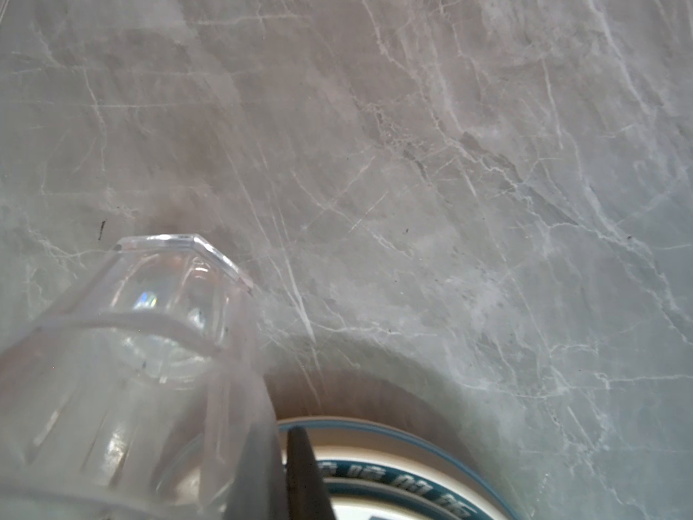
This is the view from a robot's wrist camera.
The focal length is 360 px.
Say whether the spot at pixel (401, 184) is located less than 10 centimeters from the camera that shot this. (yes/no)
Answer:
No
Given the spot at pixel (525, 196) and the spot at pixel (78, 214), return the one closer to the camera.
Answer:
The spot at pixel (78, 214)
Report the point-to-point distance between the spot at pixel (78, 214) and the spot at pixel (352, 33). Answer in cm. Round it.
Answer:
Approximately 15 centimeters
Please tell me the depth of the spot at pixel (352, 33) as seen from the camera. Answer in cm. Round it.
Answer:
Approximately 16 centimeters
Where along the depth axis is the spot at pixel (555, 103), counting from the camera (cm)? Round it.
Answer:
Approximately 18 centimeters
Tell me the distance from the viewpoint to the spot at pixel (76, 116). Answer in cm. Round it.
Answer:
Approximately 14 centimeters
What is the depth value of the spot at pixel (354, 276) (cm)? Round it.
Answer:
Approximately 17 centimeters
